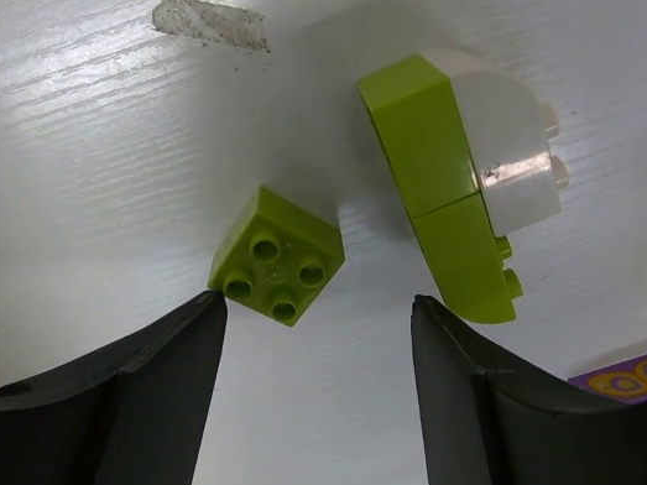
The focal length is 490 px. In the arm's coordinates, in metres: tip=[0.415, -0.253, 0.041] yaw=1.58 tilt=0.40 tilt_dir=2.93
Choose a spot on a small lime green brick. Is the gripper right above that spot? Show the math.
Small lime green brick: at (280, 253)
Where the gripper would land: (311, 296)
Error right in the image ≈ -0.009 m
Error up in the image ≈ 0.018 m
Image right, in the arm's axes = (cos(yaw), sin(yaw)) = (cos(1.58), sin(1.58)) = (-0.009, 1.000)
Image up, in the arm's axes = (-sin(yaw), cos(yaw)) = (-1.000, -0.009)
Move = error right * image right + error up * image up = -0.009 * (-0.009, 1.000) + 0.018 * (-1.000, -0.009) = (-0.018, -0.009) m
Target = tip + move = (0.415, -0.253) + (-0.018, -0.009) = (0.397, -0.262) m
Length of the move = sqrt((-0.018)^2 + (-0.009)^2) = 0.02012 m
Lined up (within 0.02 m)? 0.02012 >= 0.02, so no
